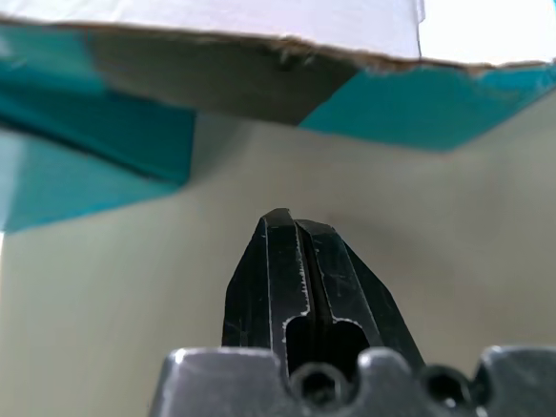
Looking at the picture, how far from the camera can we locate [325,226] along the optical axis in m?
0.081

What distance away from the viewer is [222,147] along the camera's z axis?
0.114 meters

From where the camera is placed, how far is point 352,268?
0.071 meters

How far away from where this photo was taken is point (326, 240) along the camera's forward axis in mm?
76

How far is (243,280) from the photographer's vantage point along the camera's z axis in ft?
0.221

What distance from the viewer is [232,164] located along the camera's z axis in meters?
0.114

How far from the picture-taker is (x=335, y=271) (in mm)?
69

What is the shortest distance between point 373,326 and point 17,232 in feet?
0.381

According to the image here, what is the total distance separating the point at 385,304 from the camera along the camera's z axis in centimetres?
6.6

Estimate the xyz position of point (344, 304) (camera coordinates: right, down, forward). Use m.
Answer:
(0.011, 0.016, 0.063)

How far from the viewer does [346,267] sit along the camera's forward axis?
0.070 m

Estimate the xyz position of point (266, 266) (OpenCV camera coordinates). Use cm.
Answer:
(-0.2, 1.1, 6.8)

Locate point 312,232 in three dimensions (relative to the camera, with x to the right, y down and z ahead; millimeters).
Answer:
(7, 5, 78)
